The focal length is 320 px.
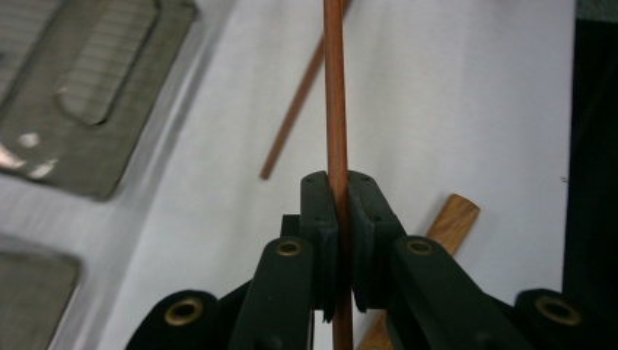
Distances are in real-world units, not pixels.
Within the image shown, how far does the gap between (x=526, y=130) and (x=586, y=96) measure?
4.12 inches

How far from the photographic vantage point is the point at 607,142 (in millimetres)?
211

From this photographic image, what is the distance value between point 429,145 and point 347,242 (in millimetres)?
112

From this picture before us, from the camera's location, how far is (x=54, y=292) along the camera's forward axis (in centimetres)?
15.9

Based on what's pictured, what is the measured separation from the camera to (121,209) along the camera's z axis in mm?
184

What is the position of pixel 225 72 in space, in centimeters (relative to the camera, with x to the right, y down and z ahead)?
(-5.5, -6.7, 20.6)

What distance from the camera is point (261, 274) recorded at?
2.44 inches

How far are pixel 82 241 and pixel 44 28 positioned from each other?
0.11 m

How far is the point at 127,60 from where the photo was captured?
17.1 centimetres

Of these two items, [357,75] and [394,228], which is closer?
[394,228]

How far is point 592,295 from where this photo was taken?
0.18 m

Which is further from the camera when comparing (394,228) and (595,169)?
(595,169)

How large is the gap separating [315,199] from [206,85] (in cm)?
14.9

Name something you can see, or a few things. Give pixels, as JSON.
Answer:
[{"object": "thin reddish-brown stick", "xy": [335, 102]}]

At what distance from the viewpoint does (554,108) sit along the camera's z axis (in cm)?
17.9

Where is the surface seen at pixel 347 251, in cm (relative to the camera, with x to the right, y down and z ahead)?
(1.1, 2.2, 9.0)

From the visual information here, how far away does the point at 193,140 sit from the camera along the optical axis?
0.19 metres

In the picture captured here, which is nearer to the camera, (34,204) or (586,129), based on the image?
(34,204)
